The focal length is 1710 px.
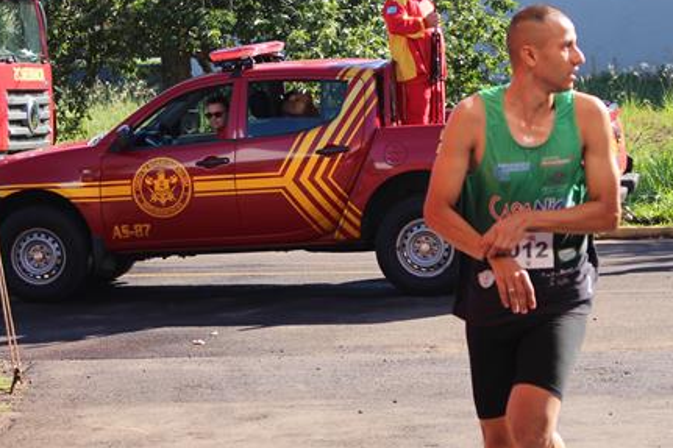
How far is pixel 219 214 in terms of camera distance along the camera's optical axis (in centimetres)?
1374

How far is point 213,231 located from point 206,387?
152 inches

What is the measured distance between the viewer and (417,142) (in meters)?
13.4

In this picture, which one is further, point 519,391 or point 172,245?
point 172,245

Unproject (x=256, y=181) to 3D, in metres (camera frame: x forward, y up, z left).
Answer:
(13.63, 0.34, 0.63)

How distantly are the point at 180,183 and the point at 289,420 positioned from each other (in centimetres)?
508

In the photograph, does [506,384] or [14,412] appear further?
[14,412]

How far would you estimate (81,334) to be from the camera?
12.6 m

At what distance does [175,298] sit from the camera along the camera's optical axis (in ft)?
47.3

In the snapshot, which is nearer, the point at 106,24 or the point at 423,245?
the point at 423,245

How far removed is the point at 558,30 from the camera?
5.31 metres

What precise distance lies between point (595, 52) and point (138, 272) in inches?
1039

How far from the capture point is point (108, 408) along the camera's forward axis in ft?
31.5

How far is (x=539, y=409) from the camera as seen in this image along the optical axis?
5.20 metres

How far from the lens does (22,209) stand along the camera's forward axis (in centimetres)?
1424

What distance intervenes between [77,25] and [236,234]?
10.1 m

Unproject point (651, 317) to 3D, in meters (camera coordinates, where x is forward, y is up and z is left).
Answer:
(12.17, -0.67, -2.25)

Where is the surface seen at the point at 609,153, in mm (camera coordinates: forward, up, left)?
(5327, 219, -852)

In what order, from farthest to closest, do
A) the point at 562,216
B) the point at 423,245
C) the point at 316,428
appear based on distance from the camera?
1. the point at 423,245
2. the point at 316,428
3. the point at 562,216

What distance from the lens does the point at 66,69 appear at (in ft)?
76.9

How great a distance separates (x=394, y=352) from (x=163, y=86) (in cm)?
1407

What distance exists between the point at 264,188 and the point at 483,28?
10.4 m

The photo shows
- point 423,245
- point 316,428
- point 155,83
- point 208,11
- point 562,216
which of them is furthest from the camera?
point 155,83
